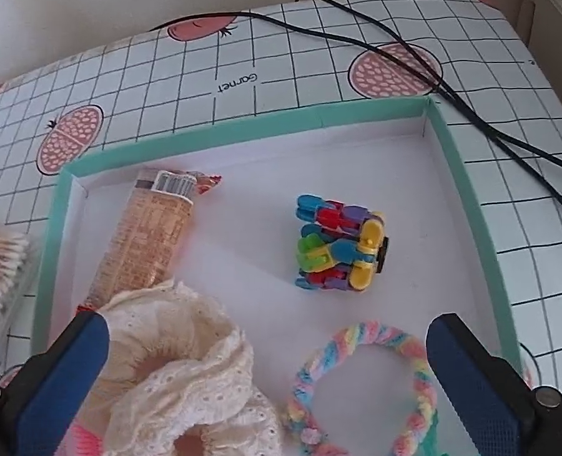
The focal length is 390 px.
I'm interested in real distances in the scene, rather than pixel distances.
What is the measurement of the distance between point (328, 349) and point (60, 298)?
151 mm

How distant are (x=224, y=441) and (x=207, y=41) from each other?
29.2cm

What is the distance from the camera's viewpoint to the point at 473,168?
20.3 cm

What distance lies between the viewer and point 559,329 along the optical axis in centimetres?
15.5

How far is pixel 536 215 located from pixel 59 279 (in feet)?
0.91

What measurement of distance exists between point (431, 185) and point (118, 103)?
0.782 feet

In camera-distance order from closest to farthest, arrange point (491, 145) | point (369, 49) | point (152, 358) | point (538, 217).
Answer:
point (152, 358)
point (538, 217)
point (491, 145)
point (369, 49)

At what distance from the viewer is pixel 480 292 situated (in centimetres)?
16.4

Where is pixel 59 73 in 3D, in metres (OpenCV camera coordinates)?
(-0.221, -0.152, 0.315)

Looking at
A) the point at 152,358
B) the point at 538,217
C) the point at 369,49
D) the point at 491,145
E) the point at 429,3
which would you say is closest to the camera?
the point at 152,358

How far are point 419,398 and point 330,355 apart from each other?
44 mm

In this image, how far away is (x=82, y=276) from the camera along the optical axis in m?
0.21

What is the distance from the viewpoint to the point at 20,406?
0.06 metres

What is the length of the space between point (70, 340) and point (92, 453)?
98 mm

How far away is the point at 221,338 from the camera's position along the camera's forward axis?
15.7cm

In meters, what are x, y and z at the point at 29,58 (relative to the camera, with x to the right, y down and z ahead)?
(-0.332, -0.219, 0.391)

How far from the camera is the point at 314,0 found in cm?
29.7

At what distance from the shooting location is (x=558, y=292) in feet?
0.54

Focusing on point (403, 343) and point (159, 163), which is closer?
point (403, 343)

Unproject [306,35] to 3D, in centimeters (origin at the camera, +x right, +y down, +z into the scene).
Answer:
(2.1, -15.1, 27.5)

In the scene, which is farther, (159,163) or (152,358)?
(159,163)

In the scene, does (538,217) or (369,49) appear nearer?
(538,217)

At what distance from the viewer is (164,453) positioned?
4.81 inches
